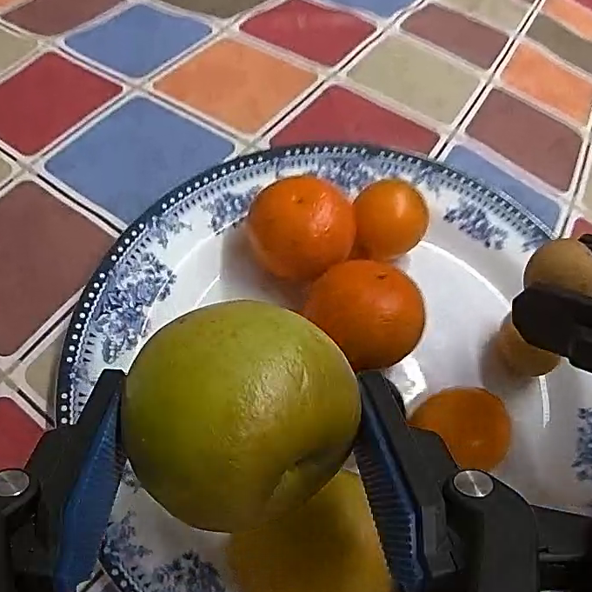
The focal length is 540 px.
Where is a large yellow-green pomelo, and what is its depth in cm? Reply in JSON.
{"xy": [243, 410], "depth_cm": 8.8}
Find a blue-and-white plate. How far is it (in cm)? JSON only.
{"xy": [181, 257], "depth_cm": 20.2}
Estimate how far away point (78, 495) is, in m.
0.07
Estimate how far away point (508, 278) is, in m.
0.20
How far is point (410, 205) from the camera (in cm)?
20.0
